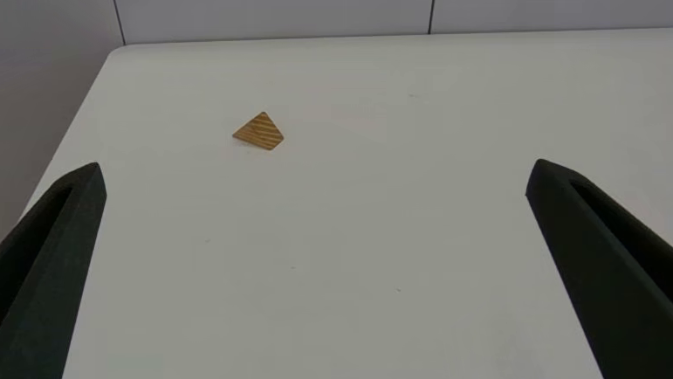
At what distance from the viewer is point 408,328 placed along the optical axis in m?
0.391

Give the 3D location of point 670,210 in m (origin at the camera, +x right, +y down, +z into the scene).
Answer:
(0.278, 0.017, 0.495)

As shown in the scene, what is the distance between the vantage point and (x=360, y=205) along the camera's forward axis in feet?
1.596

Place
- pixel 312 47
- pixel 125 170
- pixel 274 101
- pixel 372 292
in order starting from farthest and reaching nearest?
pixel 312 47 → pixel 274 101 → pixel 125 170 → pixel 372 292

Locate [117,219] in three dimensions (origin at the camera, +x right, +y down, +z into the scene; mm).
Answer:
(-188, 26, 466)

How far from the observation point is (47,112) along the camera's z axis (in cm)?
79.0

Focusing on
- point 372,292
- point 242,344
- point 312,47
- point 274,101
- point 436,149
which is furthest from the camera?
point 312,47

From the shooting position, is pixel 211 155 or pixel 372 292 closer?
pixel 372 292

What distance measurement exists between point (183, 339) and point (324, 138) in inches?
10.17

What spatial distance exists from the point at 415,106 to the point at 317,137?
119mm

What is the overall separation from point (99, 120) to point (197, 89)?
0.375ft

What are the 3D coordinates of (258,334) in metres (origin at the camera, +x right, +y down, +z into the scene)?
(-0.054, 0.100, 0.381)

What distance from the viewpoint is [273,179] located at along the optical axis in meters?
0.511

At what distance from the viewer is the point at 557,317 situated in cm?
40.4

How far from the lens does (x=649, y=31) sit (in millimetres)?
760

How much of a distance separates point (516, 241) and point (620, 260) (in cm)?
37.8

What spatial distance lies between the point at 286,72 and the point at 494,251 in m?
0.339

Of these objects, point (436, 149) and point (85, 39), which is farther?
point (85, 39)

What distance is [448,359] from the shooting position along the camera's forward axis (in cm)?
37.4

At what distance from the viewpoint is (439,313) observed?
1.322 ft

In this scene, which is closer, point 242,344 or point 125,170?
point 242,344

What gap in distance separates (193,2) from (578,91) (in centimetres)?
46.5

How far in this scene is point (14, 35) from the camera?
712mm
